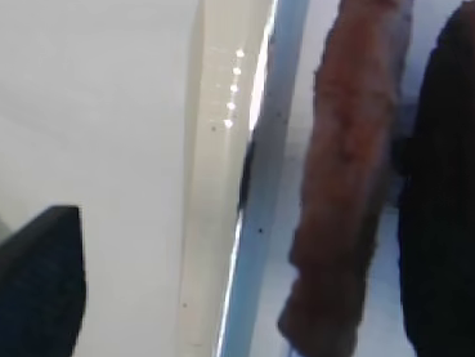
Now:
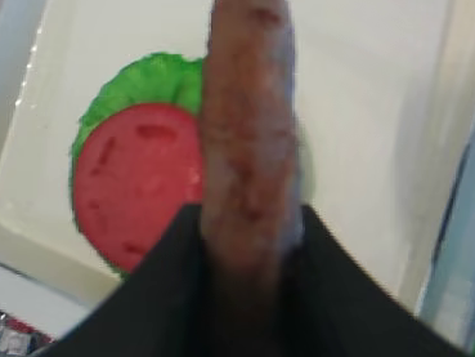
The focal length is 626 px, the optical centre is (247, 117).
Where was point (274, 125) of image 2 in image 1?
moved
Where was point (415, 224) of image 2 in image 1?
[193, 352]
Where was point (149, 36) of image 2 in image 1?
out of view
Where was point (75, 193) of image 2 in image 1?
out of view
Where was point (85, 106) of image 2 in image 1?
out of view
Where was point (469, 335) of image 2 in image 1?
out of view
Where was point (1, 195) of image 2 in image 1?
out of view
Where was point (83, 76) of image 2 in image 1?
out of view
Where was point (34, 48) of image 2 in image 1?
out of view
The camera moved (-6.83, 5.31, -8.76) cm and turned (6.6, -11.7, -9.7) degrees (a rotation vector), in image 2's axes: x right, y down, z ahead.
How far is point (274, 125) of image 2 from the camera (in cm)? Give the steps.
In image 1: it moved, so can't triangulate
Estimated depth ≈ 9.6 cm
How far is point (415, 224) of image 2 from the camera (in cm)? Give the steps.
In image 1: (193, 352)
Lens distortion: small
Corrected for the turn = (193, 352) rotated by (-6.6, 11.7, 9.7) degrees = (274, 435)
Shift in y = 435 - 224 = 211 px
Pixels from centre = 435 - 117 = 318 px
Depth = (focal length · move down - pixels from centre · move ahead) / shift = (626 · 5.31 - 318 · (-8.76)) / 211 = (3324.06 - (-2785.68)) / 211 = 6109.74 / 211 = 29.0 cm
